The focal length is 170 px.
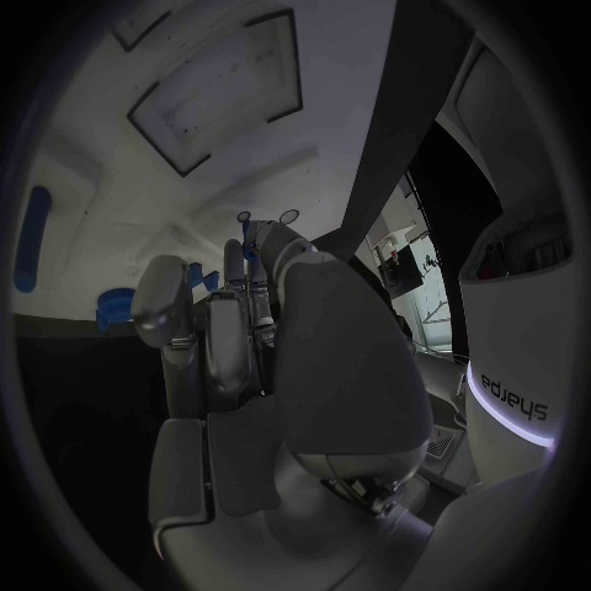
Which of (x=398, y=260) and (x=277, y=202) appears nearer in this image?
(x=277, y=202)

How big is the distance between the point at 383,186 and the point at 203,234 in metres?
0.237

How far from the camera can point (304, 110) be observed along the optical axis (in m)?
0.076

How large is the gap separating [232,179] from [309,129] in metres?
0.060

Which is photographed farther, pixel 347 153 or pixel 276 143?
pixel 347 153

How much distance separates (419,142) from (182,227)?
26.2cm

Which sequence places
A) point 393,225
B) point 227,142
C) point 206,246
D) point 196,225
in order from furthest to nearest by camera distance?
1. point 393,225
2. point 206,246
3. point 196,225
4. point 227,142

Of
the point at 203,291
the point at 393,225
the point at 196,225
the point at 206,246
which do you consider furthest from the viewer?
the point at 393,225

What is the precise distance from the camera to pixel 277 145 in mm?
93

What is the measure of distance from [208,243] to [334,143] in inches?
5.37

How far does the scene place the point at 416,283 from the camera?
4.492 ft

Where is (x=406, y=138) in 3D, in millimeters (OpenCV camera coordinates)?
(122, -133, 120)

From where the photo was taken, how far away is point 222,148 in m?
0.066

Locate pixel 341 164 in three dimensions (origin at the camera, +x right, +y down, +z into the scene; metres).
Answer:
(0.047, -0.098, 0.133)

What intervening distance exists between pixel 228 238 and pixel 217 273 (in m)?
0.069

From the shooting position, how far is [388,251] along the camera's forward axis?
155.1cm

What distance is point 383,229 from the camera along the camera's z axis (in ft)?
4.444

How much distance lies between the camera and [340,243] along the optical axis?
1.145ft

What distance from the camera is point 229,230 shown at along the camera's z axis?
0.483ft

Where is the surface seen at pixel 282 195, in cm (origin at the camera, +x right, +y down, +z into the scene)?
(-0.8, -7.1, 13.6)

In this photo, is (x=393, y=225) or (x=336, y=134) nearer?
(x=336, y=134)

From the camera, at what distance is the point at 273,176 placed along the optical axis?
11.3 centimetres

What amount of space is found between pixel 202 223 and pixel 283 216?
8.1cm
